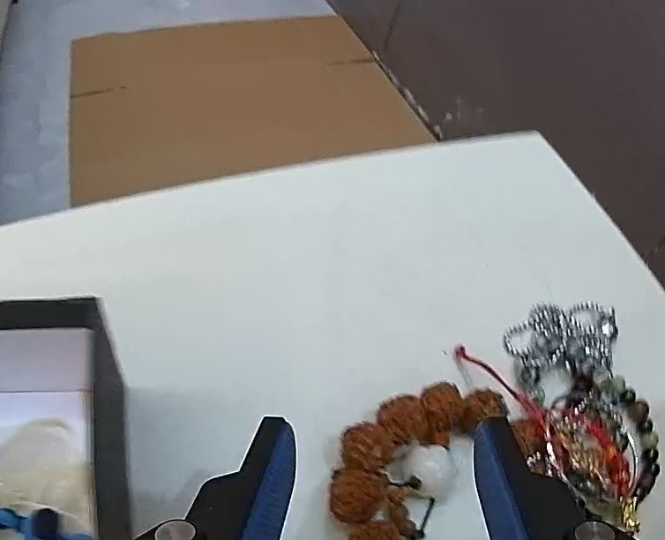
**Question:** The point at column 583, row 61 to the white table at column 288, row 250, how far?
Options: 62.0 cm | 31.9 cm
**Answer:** 62.0 cm

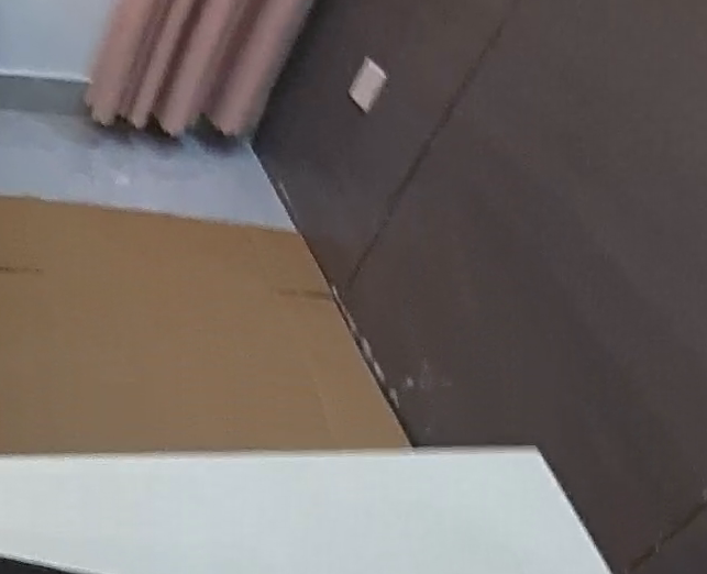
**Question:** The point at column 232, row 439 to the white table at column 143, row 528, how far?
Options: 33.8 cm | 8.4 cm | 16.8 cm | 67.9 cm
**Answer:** 67.9 cm

